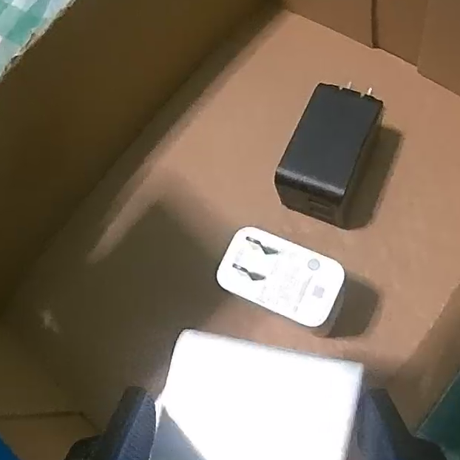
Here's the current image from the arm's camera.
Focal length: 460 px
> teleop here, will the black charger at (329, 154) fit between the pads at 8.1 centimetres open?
Yes.
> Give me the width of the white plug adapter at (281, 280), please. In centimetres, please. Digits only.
3.0
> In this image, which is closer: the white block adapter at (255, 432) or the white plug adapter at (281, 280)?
white block adapter
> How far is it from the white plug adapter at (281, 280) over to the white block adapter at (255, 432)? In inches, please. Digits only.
3.8
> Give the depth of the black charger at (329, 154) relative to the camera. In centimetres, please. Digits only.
21.4
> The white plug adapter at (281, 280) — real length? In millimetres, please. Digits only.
52
